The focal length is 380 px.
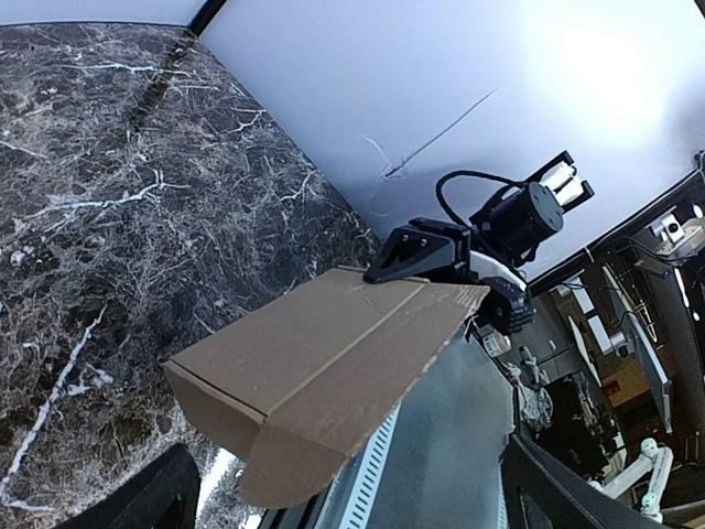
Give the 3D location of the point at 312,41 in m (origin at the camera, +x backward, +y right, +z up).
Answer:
(-0.735, -0.069, 0.496)

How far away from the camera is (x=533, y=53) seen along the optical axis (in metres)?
0.61

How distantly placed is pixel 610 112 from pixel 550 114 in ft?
0.46

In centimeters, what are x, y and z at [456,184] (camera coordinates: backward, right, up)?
(-78.2, 24.4, 17.6)

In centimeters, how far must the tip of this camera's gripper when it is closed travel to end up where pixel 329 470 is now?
4.5

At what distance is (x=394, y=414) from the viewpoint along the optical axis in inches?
20.60

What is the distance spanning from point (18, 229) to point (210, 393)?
26.8cm

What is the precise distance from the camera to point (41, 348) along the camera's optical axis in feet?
0.77

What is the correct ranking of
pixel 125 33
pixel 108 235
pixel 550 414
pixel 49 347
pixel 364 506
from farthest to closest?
pixel 550 414 > pixel 125 33 > pixel 364 506 > pixel 108 235 > pixel 49 347

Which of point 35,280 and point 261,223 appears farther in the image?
point 261,223

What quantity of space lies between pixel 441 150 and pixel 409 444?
580mm

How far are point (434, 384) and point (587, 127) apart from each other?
61.0 cm

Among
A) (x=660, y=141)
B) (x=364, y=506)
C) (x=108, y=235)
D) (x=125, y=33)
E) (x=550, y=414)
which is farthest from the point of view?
(x=550, y=414)

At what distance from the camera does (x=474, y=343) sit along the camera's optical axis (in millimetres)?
901

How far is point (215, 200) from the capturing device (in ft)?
1.62

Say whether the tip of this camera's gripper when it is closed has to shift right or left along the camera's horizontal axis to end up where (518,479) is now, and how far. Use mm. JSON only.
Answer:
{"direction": "right", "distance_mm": 41}

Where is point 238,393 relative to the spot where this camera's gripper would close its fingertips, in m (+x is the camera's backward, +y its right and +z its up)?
(-0.083, -0.054, -0.009)

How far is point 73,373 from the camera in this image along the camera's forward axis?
24.7cm

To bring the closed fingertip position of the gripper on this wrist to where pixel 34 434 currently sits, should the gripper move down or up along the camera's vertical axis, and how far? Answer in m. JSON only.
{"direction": "down", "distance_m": 0.072}

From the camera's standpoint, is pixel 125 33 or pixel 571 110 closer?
pixel 125 33

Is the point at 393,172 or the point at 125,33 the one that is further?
the point at 393,172

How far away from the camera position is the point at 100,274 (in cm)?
31.3

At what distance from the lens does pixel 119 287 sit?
1.060 feet

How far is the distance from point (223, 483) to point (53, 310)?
216 millimetres

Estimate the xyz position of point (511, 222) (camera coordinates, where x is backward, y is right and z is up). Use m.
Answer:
(-0.353, 0.169, 0.044)

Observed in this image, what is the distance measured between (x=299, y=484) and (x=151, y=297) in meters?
0.28

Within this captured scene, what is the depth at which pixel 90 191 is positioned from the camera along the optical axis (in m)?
0.34
